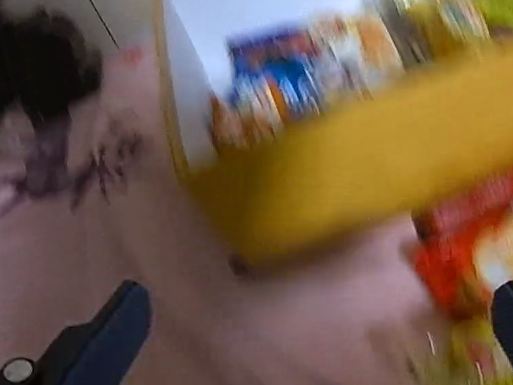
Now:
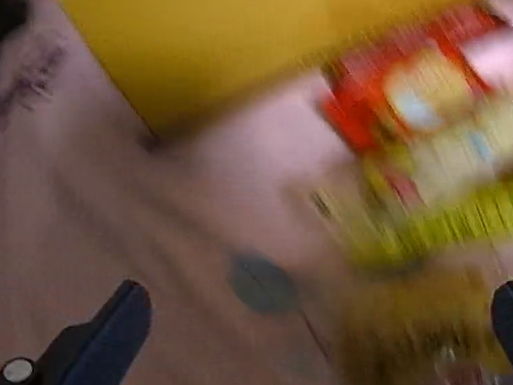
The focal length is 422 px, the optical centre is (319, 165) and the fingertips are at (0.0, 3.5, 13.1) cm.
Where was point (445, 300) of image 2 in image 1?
out of view
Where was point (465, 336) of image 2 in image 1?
out of view
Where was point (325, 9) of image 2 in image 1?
[421, 165]
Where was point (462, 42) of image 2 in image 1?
out of view
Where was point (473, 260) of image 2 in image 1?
out of view
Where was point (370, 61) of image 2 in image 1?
[459, 217]
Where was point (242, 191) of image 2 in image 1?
[331, 332]
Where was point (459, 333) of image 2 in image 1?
out of view
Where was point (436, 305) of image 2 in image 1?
out of view
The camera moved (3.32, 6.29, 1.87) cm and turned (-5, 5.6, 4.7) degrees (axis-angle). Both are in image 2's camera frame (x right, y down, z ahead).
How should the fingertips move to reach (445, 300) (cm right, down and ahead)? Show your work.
In image 1: out of view, so can't triangulate
Depth ≈ 17.7 cm
Right of the camera ≈ 5.7 cm
Down from the camera ≈ 6.1 cm
Offset = (right, down, depth) - fingertips = (5.7, 6.1, 17.7) - (0.0, 3.5, 13.1) = (5.7, 2.6, 4.6) cm
If I closed now, would that point be between the fingertips? no
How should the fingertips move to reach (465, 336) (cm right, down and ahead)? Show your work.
In image 1: out of view, so can't triangulate
Depth ≈ 16.8 cm
Right of the camera ≈ 6.5 cm
Down from the camera ≈ 7.6 cm
Offset = (right, down, depth) - fingertips = (6.5, 7.6, 16.8) - (0.0, 3.5, 13.1) = (6.5, 4.1, 3.7) cm
If I closed now, would that point be between the fingertips? no
